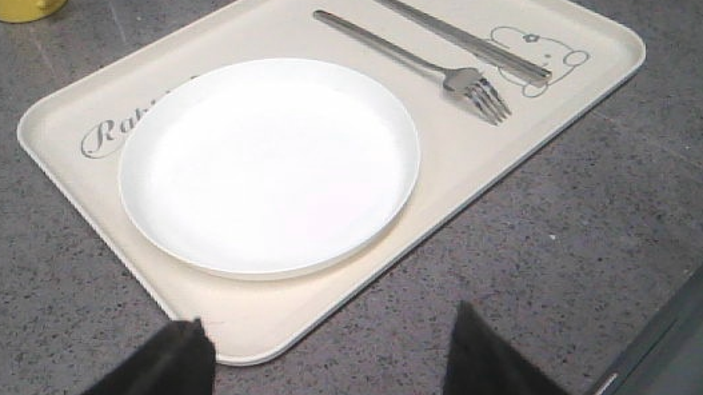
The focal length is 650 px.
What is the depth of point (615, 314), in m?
0.34
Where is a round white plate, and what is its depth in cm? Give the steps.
Position in the image: (272, 166)
Edge pixels: (120, 168), (418, 168)
Apparent size = 418 − 120 = 298 px
Actual size ≈ 18.1 cm
Distance from the camera = focal length × actual size / apparent size = 650 × 18.1 / 298 = 39.5 cm
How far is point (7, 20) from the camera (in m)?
0.55
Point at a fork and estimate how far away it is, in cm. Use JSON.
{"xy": [466, 80], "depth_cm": 44.6}
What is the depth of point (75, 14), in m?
0.55
